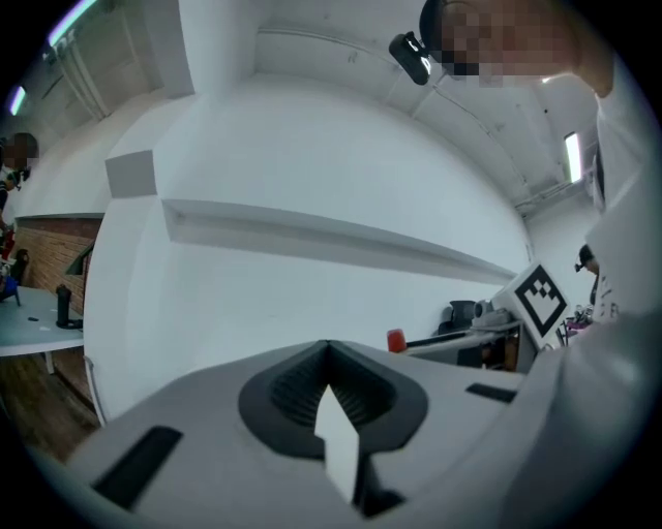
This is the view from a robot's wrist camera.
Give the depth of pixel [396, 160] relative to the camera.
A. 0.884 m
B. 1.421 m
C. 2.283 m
A
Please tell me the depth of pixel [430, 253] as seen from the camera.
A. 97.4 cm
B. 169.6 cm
A
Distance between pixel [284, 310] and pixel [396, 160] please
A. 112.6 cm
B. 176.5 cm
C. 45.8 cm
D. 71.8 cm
A
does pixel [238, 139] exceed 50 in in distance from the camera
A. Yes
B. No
B
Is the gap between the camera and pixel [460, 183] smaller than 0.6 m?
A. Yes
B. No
B
